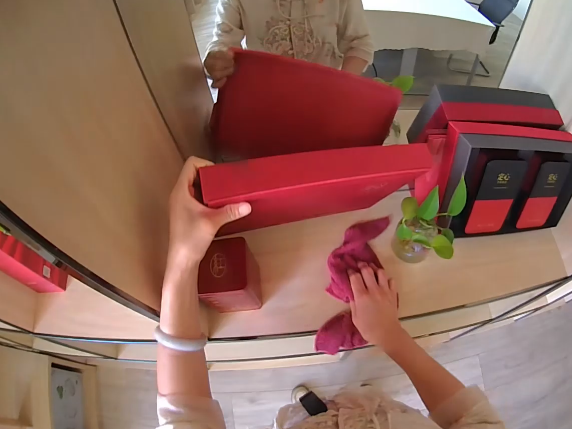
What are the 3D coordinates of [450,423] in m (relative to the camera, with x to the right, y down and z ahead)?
(0.234, 0.312, 0.331)

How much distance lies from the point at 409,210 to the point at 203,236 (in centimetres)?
29.8

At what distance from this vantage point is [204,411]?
0.319 metres

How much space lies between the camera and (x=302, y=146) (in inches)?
24.17

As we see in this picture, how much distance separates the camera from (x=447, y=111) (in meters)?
0.475

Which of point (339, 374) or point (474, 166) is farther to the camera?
point (339, 374)

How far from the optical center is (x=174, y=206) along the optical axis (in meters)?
0.337

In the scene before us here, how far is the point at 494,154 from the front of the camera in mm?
441

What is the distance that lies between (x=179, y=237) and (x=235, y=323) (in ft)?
0.866

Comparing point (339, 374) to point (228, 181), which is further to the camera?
point (339, 374)

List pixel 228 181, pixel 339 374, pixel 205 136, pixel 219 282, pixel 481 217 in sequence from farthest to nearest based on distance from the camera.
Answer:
1. pixel 339 374
2. pixel 205 136
3. pixel 481 217
4. pixel 219 282
5. pixel 228 181

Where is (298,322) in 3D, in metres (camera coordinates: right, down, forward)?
(0.020, 0.193, 0.528)

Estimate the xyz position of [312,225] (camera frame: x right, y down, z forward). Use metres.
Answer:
(0.055, 0.023, 0.632)

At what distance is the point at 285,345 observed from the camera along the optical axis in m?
1.177

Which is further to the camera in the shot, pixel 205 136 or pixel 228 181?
pixel 205 136

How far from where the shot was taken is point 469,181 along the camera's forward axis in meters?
0.485

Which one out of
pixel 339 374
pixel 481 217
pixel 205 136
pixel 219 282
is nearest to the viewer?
pixel 219 282

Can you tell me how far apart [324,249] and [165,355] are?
1.232 feet

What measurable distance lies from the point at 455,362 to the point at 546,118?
52.03 inches

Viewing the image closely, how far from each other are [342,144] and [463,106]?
0.250 meters

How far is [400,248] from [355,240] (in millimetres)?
95

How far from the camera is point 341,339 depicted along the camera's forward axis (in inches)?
19.59

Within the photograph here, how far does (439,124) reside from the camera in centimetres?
49.2
